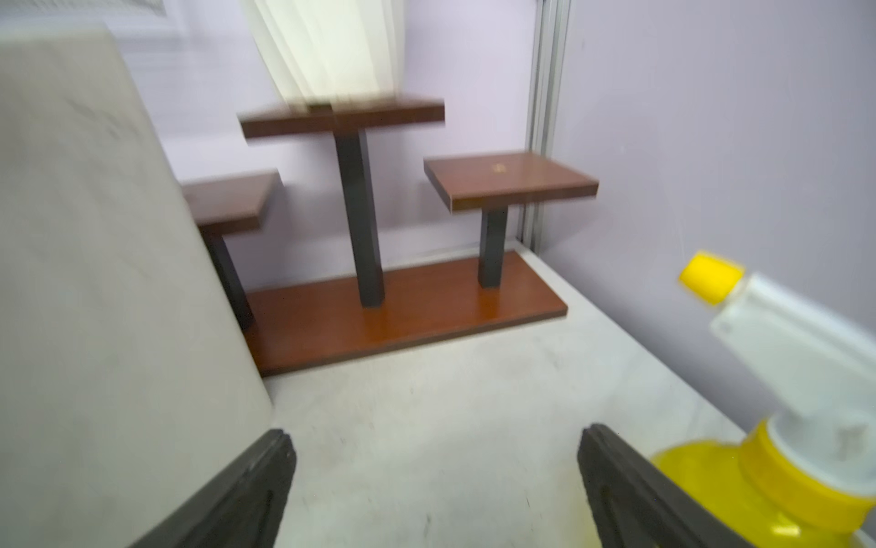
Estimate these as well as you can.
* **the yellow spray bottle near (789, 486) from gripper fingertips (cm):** 12.3
